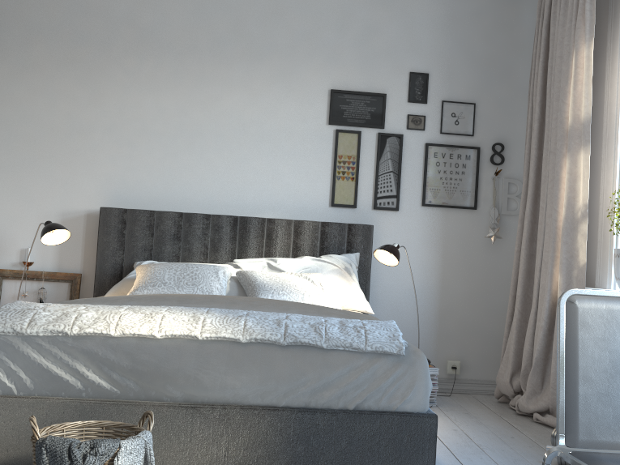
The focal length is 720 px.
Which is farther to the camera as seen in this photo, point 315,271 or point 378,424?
point 315,271

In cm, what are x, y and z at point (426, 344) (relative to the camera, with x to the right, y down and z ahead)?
(76, 73, 466)

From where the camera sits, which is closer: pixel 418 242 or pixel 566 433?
pixel 566 433

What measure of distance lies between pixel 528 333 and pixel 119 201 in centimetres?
262

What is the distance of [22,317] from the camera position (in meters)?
2.45

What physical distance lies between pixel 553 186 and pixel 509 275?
0.91 meters

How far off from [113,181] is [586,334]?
3.53 metres

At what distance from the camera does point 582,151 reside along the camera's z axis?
12.1 feet

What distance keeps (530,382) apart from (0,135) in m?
3.51

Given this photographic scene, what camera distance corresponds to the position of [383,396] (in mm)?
2447

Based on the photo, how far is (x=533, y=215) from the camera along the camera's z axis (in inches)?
166

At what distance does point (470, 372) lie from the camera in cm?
467

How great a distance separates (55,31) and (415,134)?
2.38m

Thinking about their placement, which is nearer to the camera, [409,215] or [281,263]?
[281,263]

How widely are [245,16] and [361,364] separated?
2941 millimetres

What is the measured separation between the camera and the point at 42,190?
4565 millimetres

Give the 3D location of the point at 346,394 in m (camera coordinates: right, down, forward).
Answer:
(0.12, 0.55, 2.44)

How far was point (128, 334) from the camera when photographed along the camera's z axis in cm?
242

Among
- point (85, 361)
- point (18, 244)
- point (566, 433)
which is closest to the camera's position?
point (566, 433)

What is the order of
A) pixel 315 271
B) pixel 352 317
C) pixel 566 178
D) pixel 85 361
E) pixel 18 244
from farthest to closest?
pixel 18 244 > pixel 315 271 > pixel 566 178 > pixel 352 317 > pixel 85 361

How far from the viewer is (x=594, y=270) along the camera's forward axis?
396cm

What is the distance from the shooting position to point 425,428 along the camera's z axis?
2443 millimetres

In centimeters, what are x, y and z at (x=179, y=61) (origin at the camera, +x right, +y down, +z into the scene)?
(-83, -110, 463)
